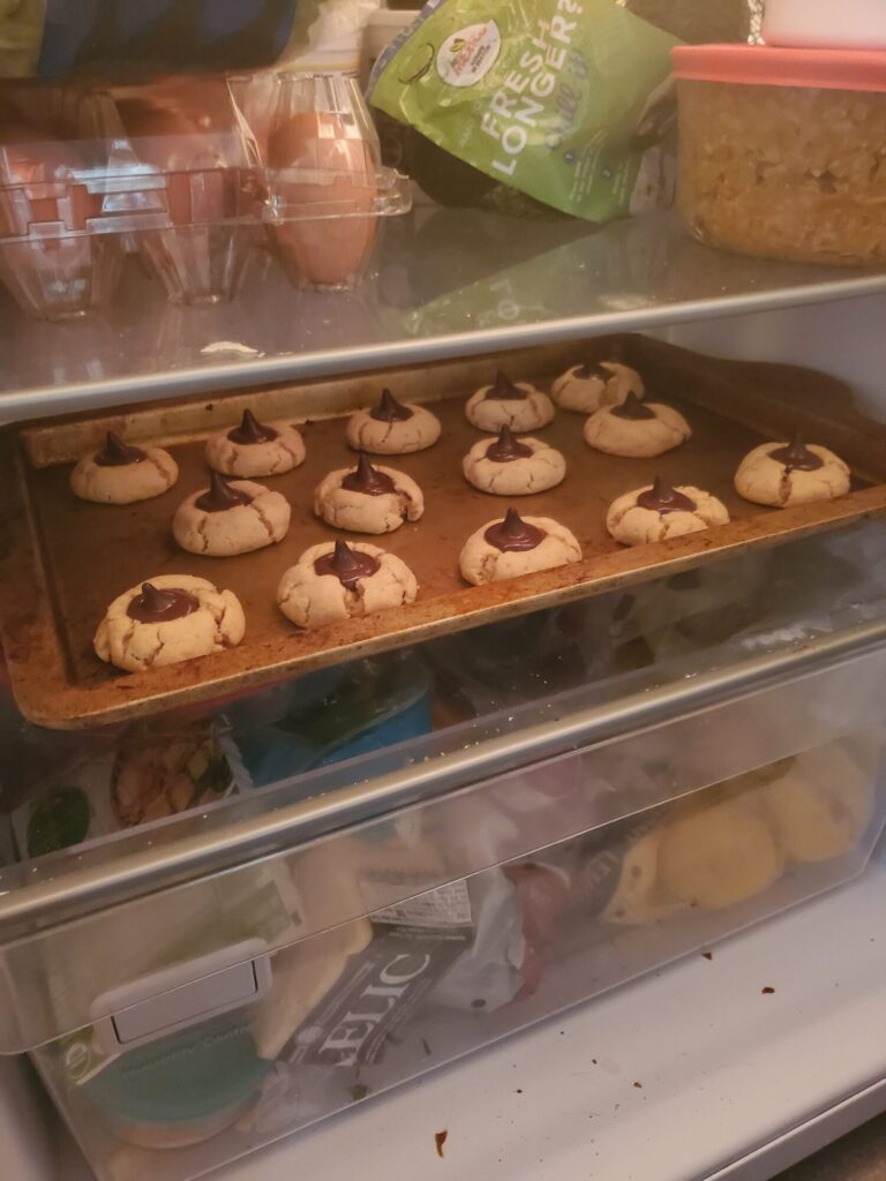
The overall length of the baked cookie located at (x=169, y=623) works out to 5.2 cm.
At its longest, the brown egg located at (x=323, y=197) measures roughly 5.5 cm.
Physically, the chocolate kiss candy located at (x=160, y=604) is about 2.4 cm in length.
